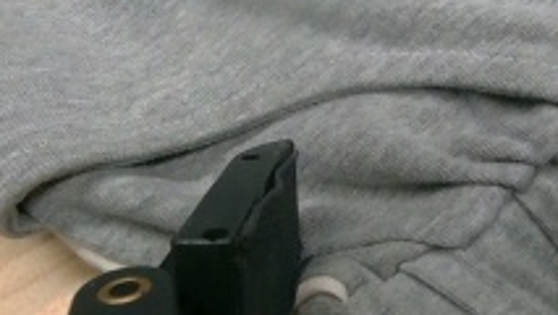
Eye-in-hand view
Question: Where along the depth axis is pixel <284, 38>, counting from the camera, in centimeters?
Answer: 12.4 cm

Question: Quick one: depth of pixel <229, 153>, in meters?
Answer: 0.106 m

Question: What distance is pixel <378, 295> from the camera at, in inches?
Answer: 3.6 in

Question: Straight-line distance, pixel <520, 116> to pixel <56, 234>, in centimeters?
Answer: 8.6 cm

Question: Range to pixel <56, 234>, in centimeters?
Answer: 10.4 cm

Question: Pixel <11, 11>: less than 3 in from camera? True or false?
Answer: false

